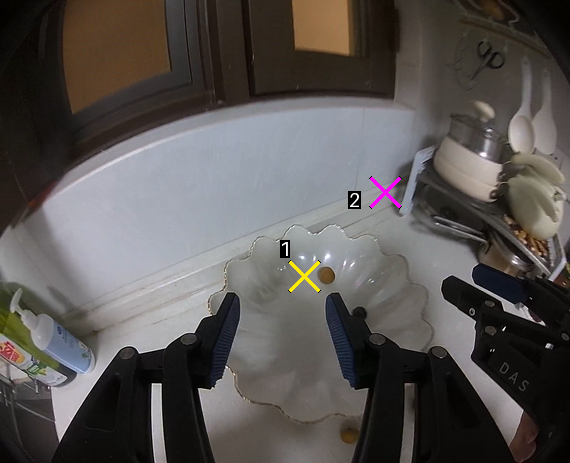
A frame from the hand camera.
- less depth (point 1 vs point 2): point 1
